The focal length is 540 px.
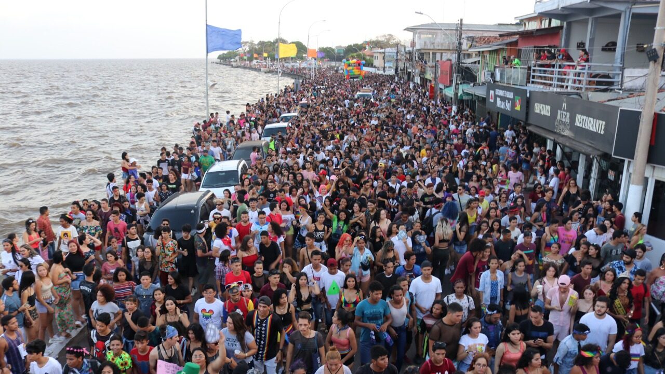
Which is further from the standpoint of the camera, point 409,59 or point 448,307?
point 409,59

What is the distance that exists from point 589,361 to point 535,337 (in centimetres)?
66

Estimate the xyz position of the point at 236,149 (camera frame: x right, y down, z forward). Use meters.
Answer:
(-3.26, -1.28, 18.38)

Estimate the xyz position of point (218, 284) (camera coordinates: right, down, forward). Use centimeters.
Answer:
(-169, 144, 805)

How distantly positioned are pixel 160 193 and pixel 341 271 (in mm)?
6985

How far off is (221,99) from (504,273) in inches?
2931

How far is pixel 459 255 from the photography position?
30.5 ft

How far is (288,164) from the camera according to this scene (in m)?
15.0

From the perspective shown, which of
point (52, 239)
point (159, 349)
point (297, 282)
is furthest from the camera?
point (52, 239)

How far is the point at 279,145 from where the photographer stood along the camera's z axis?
785 inches

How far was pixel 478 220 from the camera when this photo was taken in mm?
9695

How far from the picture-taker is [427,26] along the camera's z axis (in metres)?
75.5

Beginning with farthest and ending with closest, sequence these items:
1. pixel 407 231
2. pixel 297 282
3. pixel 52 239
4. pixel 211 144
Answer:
pixel 211 144
pixel 52 239
pixel 407 231
pixel 297 282

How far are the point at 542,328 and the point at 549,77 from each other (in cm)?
1343

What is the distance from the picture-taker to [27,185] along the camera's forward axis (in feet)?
81.5

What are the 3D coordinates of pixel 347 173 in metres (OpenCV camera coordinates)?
(0.35, -0.32, 12.70)

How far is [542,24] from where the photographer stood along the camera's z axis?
3284cm

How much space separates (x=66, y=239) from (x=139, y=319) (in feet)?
13.6

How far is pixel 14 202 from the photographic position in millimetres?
21766

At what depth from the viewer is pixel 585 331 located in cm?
580

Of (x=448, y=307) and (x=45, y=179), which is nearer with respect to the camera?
(x=448, y=307)

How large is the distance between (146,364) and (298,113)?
89.8 ft

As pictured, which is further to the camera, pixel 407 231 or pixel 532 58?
pixel 532 58
